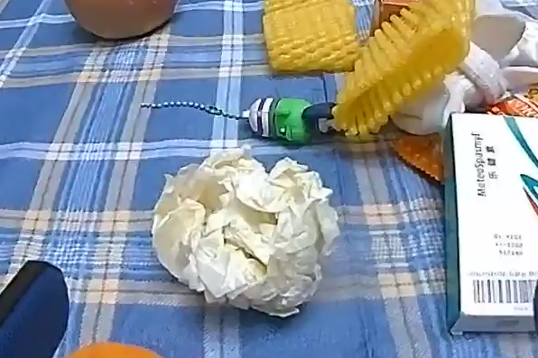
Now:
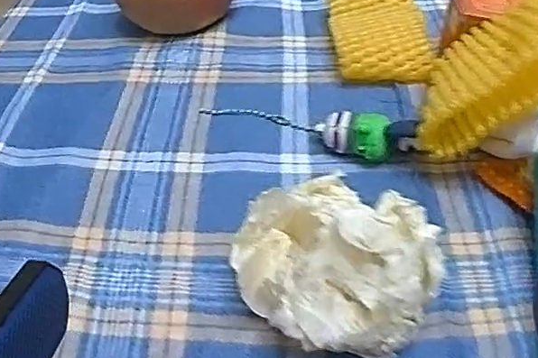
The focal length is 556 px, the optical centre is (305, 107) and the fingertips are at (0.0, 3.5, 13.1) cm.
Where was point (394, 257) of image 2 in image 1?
[284, 215]
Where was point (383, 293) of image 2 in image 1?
[276, 248]
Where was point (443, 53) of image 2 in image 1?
[366, 41]
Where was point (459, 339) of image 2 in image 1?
[367, 300]
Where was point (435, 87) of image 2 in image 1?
[353, 72]
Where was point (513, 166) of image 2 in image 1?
[427, 141]
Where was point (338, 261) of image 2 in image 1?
[238, 222]
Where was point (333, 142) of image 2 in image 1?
[258, 126]
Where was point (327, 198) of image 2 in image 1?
[232, 169]
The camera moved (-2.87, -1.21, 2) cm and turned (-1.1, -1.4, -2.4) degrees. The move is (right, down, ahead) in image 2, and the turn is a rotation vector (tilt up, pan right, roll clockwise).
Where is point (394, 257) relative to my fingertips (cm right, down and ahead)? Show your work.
Same point in image 1: (284, 215)
Lens distortion: small
With the camera's turn undone = (284, 215) rotated by (1.1, 1.4, 2.4) degrees = (293, 203)
Disparity in x = 293 - 394 = -101 px
Pixels from centre = 293 - 305 = -12 px
Depth = (focal length * move right - pixels from centre * move ahead) / disparity = (556 * (-2.87) - (-12) * 2) / (-101) = (-1595.72 - (-24)) / (-101) = -1571.72 / (-101) = 15.6 cm
Right of the camera ≈ 2.6 cm
Down from the camera ≈ 4.4 cm
From the fingertips = (right, down, depth) - fingertips = (2.6, 4.4, 15.6) - (0.0, 3.5, 13.1) = (2.6, 0.9, 2.5) cm
Would the fingertips close on that exact spot? no
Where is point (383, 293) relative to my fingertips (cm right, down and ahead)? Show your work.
Same point in image 1: (276, 248)
Lens distortion: small
With the camera's turn undone = (276, 248) rotated by (1.1, 1.4, 2.4) degrees = (284, 236)
Disparity in x = 284 - 383 = -99 px
Pixels from centre = 284 - 305 = -21 px
Depth = (focal length * move right - pixels from centre * move ahead) / disparity = (556 * (-2.87) - (-21) * 2) / (-99) = (-1595.72 - (-42)) / (-99) = -1553.72 / (-99) = 15.7 cm
Right of the camera ≈ 2.3 cm
Down from the camera ≈ 5.5 cm
From the fingertips = (right, down, depth) - fingertips = (2.3, 5.5, 15.7) - (0.0, 3.5, 13.1) = (2.3, 2.0, 2.6) cm
Would the fingertips close on that exact spot? no
